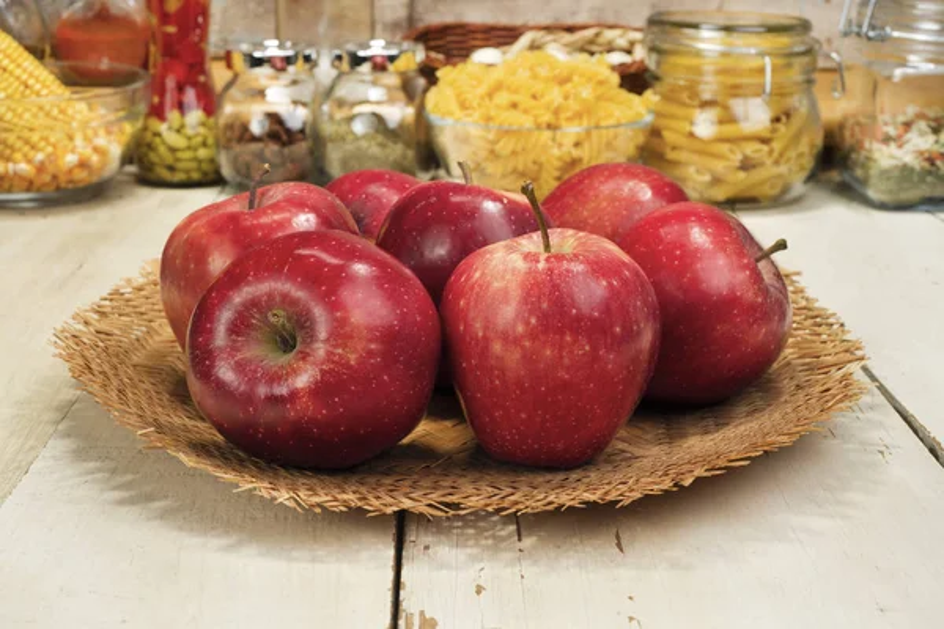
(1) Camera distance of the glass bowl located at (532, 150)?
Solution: About 102.9 cm.
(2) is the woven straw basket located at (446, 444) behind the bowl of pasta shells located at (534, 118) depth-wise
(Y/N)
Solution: N.
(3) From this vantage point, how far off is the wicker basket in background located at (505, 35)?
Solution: About 118.4 cm.
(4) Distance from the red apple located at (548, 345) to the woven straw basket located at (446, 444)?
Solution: About 6.7 cm.
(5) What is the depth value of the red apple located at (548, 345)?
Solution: About 69.2 cm.
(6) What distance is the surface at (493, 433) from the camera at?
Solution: About 70.8 cm.
